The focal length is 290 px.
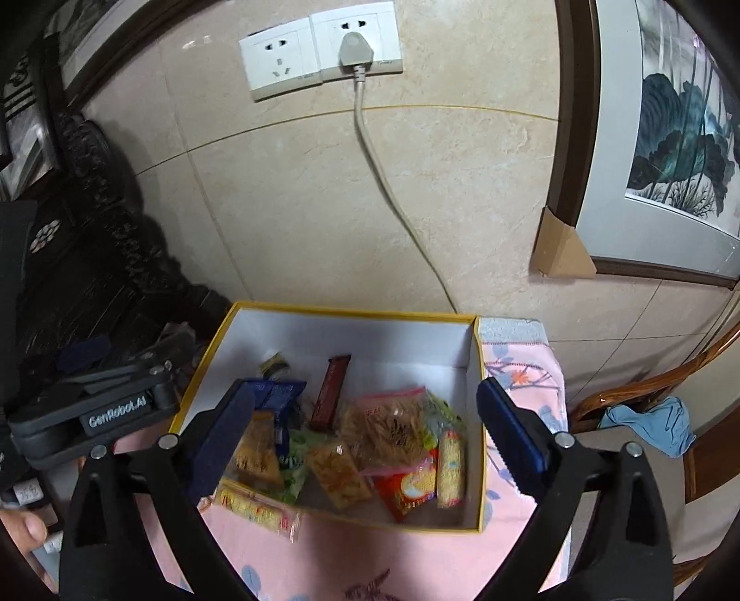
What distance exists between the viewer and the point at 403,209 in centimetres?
33.7

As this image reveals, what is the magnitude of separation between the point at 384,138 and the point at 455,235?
15.2cm

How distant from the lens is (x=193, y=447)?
2.57 inches

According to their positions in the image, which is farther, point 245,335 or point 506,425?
point 245,335

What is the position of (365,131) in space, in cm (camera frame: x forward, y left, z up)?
(26.6, 0.2, 18.5)

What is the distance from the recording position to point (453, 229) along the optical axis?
34.6 centimetres

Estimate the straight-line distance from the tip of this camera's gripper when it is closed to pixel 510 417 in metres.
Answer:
0.07

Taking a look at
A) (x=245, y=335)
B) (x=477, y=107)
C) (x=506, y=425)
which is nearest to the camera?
(x=506, y=425)

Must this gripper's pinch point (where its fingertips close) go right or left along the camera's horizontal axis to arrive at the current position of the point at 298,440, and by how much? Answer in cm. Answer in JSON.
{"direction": "left", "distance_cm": 8.2}

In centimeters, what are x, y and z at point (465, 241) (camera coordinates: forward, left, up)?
(35.4, -12.9, 8.2)

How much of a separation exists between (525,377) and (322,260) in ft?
1.14

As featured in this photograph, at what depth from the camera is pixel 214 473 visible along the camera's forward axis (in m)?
0.07

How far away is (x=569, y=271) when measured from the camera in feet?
0.96

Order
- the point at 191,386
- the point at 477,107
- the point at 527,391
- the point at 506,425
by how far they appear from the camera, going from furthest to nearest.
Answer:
the point at 527,391 → the point at 191,386 → the point at 477,107 → the point at 506,425

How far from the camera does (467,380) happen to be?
36.2cm

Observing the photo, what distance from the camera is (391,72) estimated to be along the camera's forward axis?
0.22m

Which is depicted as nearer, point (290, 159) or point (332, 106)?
point (332, 106)

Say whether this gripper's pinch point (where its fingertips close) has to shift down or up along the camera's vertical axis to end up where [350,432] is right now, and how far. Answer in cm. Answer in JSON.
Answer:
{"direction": "down", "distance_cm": 10.8}

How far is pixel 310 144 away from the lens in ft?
0.95

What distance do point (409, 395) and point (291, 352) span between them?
0.21 metres

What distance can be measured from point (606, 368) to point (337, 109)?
784 mm

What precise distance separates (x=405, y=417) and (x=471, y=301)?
0.23 m

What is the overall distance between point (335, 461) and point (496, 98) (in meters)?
0.42

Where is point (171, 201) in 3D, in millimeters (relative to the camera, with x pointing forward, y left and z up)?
(363, 319, 165)

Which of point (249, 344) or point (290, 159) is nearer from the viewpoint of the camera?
point (290, 159)

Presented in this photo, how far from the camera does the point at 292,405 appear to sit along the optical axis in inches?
12.82

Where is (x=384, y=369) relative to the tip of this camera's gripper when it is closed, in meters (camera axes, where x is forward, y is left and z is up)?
(0.270, -0.024, -0.059)
